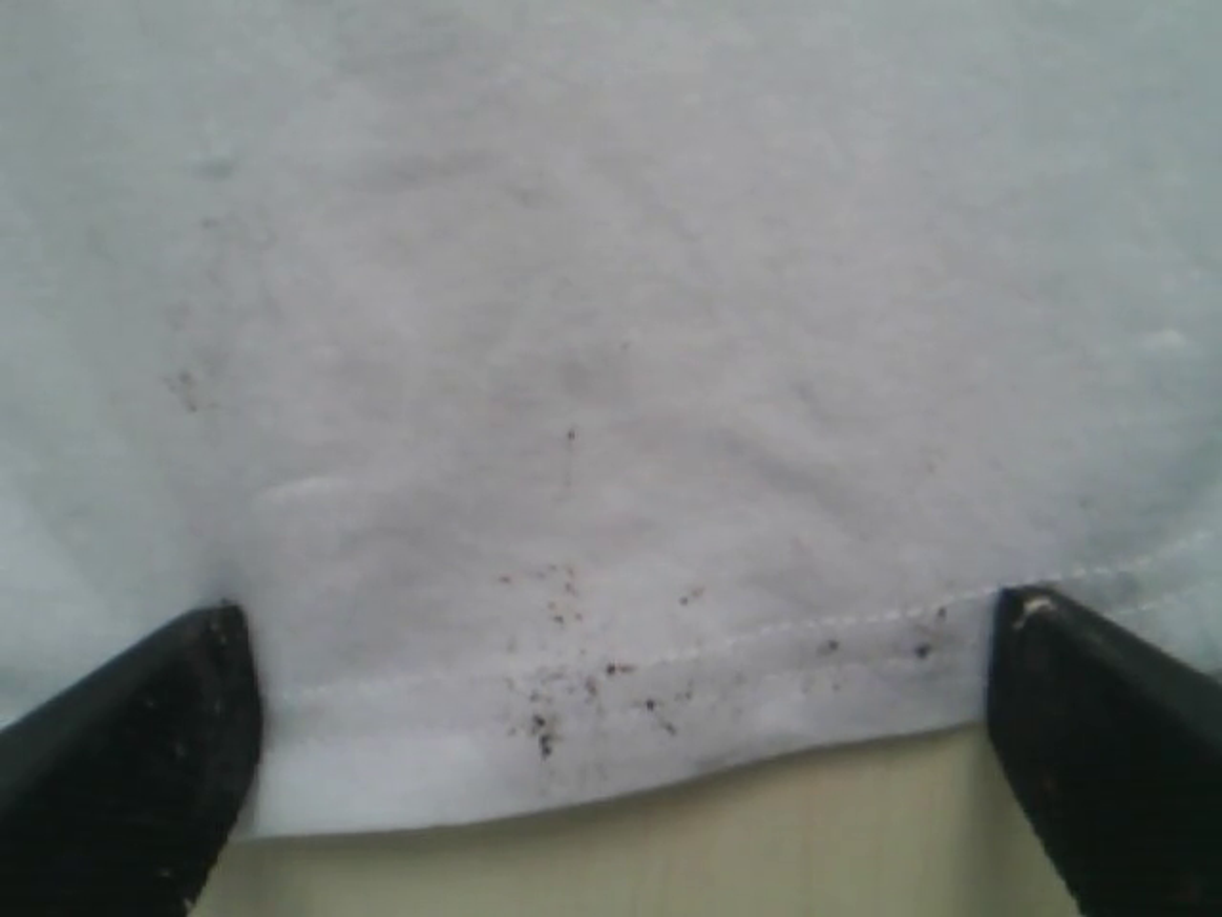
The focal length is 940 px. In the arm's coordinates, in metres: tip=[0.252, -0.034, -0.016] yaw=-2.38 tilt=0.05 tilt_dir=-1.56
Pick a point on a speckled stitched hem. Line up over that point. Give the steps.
Speckled stitched hem: at (631, 690)
Going straight down, the gripper lands at: (620, 655)
Error right in the image ≈ 0.001 m
Error up in the image ≈ -0.005 m
Image right, in the arm's axes = (cos(yaw), sin(yaw)) = (cos(-2.38), sin(-2.38)) = (-0.724, -0.690)
Image up, in the arm's axes = (-sin(yaw), cos(yaw)) = (0.690, -0.724)
Move = error right × image right + error up × image up = 0.001 × (-0.724, -0.690) + (-0.005) × (0.690, -0.724) = (-0.004, 0.003) m
New position = tip + move = (0.252, -0.034) + (-0.004, 0.003) = (0.248, -0.031) m
Distance to move = √((-0.004)² + 0.003²) = 0.005 m
Lined up to begin with (within 0.02 m)? 0.005 < 0.02, so yes
